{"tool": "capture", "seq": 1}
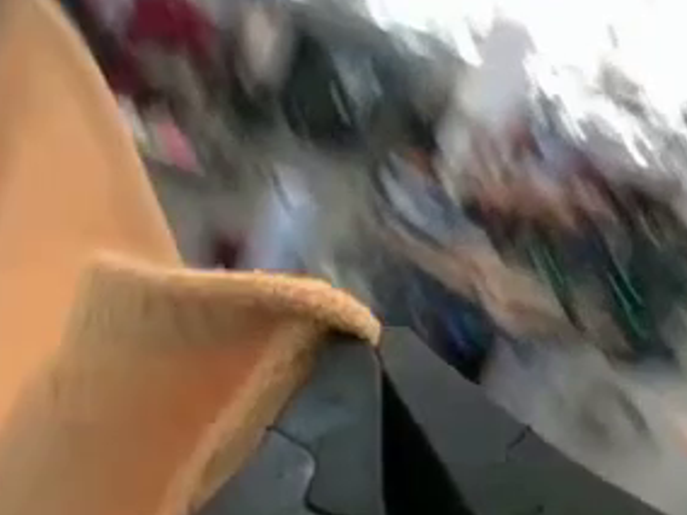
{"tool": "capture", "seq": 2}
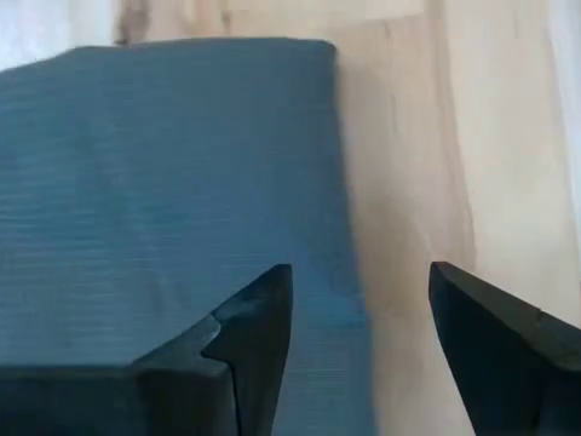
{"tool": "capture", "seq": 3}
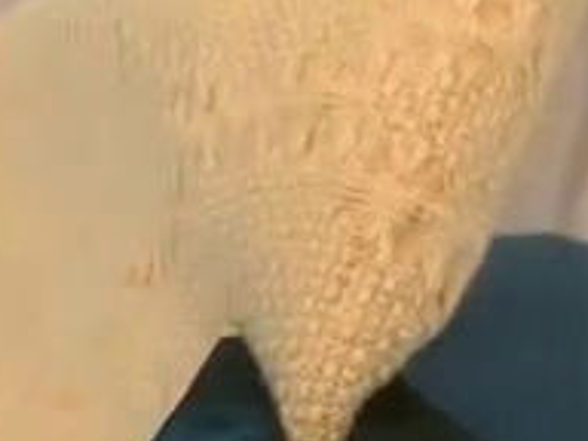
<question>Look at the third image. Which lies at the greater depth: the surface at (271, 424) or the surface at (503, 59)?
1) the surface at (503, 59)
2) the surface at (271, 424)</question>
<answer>1</answer>
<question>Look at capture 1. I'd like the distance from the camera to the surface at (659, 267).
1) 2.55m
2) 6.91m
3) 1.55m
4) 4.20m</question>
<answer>4</answer>
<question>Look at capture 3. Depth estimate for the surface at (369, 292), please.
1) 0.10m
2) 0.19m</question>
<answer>1</answer>
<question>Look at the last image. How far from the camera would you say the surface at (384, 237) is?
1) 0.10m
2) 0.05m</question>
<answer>1</answer>
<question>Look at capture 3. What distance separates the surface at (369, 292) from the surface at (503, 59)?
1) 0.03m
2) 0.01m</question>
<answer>1</answer>
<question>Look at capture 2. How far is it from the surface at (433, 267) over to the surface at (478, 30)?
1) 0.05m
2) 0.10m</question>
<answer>2</answer>
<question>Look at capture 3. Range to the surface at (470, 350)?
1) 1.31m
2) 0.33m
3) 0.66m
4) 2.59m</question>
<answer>2</answer>
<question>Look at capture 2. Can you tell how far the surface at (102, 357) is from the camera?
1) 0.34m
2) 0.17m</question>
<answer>2</answer>
